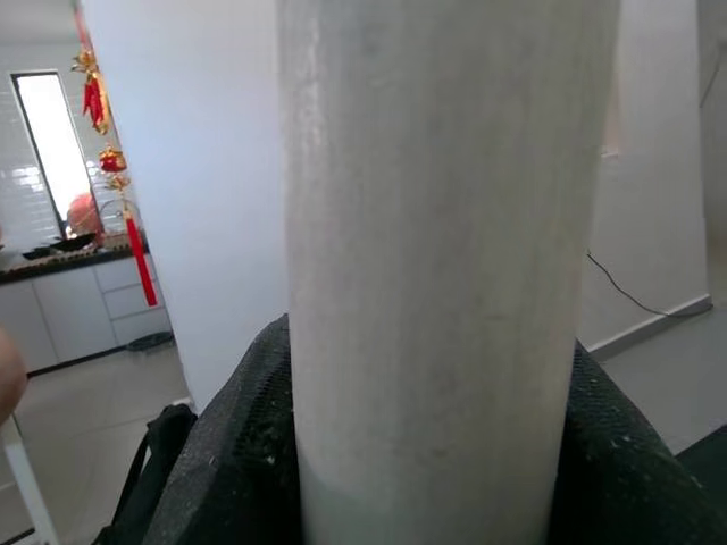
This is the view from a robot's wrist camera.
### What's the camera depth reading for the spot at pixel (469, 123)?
5.3 centimetres.

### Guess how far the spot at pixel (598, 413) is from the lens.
6.1 centimetres.

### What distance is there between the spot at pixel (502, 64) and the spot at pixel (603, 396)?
4.7 centimetres.

